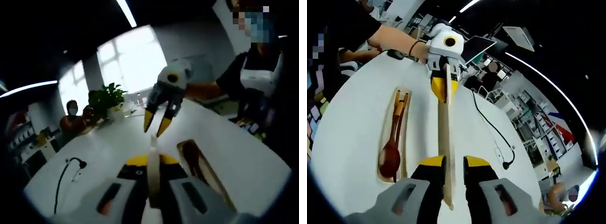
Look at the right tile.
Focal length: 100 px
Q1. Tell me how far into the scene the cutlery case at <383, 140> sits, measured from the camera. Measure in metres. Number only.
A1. 0.15

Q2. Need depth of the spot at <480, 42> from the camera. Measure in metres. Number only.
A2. 0.51

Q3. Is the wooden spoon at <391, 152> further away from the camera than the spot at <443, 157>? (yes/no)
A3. Yes

